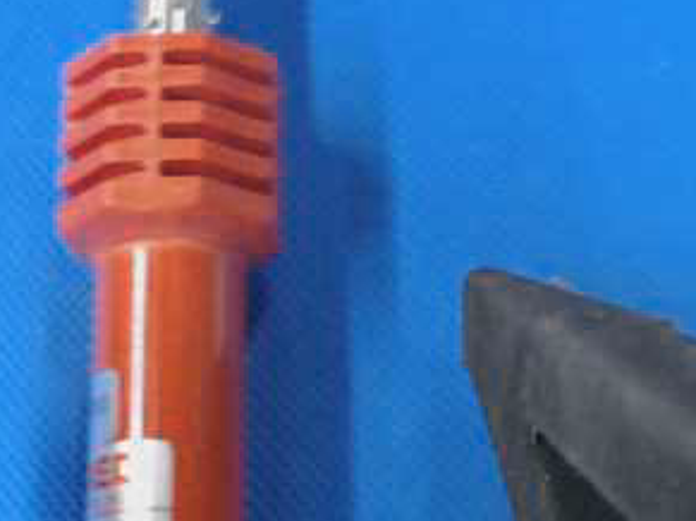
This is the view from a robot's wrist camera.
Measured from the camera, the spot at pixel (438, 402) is 16.0 cm away.
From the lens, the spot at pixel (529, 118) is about 16.9 cm away.
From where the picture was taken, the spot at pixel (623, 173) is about 16.5 cm away.
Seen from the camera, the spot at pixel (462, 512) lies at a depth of 15.5 cm.
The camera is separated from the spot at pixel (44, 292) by 17.0 cm.
